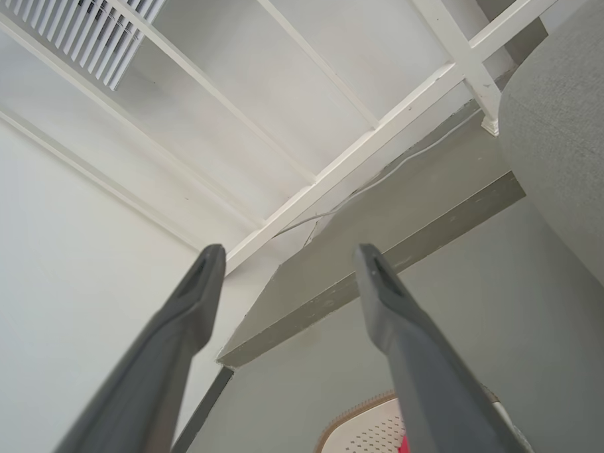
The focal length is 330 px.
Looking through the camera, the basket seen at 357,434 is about 465 mm away.
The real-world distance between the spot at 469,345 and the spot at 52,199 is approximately 941 mm.
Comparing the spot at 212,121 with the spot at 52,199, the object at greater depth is the spot at 212,121.
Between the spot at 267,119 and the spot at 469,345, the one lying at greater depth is the spot at 267,119.
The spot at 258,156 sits 972 mm from the camera.
